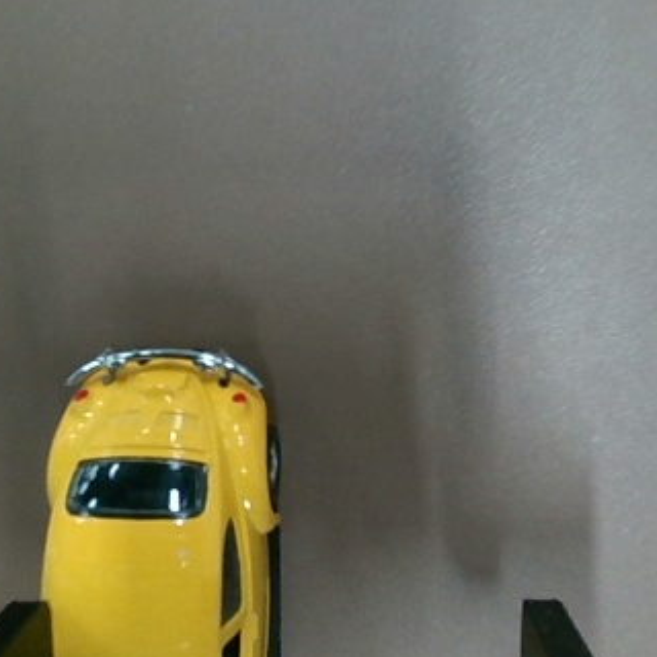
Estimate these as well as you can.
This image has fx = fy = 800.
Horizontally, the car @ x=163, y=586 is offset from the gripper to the left.
